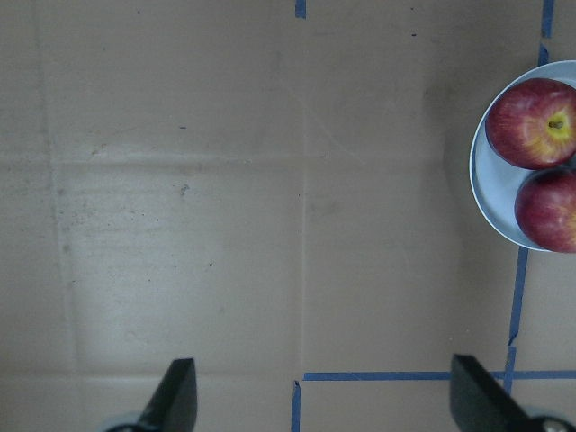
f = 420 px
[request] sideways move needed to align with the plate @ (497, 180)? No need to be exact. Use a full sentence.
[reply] Seen from the wrist camera, the plate is offset from the fingertips by 19 cm right.
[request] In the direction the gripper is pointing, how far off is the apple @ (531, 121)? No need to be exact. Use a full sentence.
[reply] Moving straight along its axis, the tool tip reaches the level of the apple @ (531, 121) after 20 cm.
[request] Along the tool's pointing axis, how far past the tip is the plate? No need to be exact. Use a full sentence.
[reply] Along the gripper's pointing direction, the plate lies ahead of the fingertips by 26 cm.
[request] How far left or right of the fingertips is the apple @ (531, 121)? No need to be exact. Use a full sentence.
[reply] The side-to-side move that centers the gripper on the apple @ (531, 121) is 19 cm right.
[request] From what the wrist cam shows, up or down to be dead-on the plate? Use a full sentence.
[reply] For pointing at the plate, the required shift in the wrist image is up.
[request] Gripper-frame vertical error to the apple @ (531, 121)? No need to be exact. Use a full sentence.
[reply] The up/down offset of the apple @ (531, 121) from the tool axis, in the gripper's own frame, is 12 cm up.
